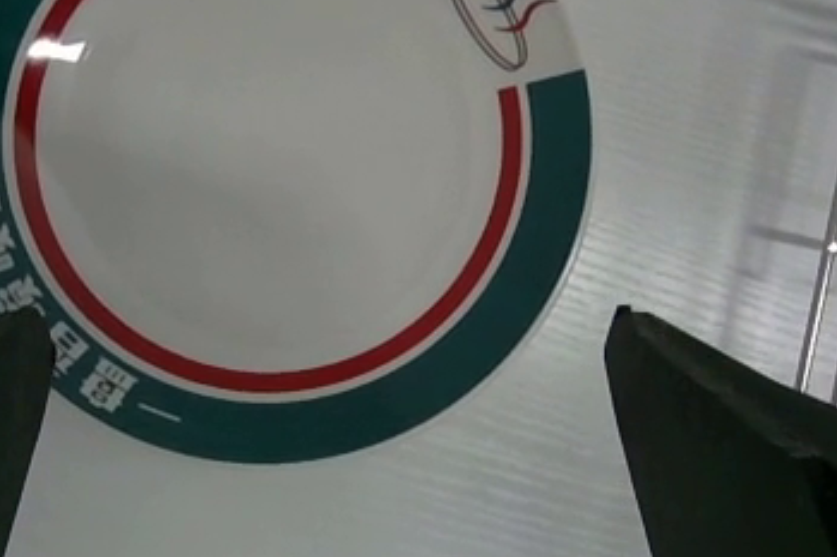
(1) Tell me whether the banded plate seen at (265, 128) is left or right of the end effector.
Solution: left
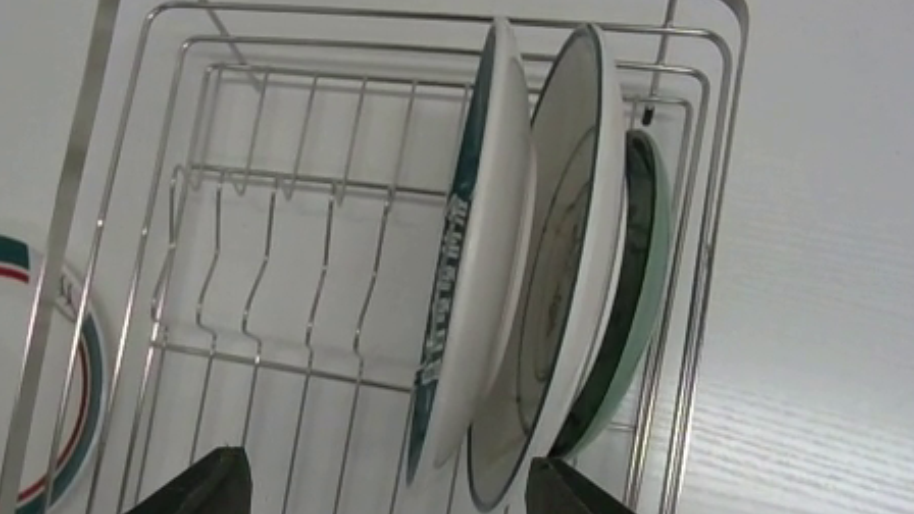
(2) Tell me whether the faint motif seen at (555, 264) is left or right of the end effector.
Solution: right
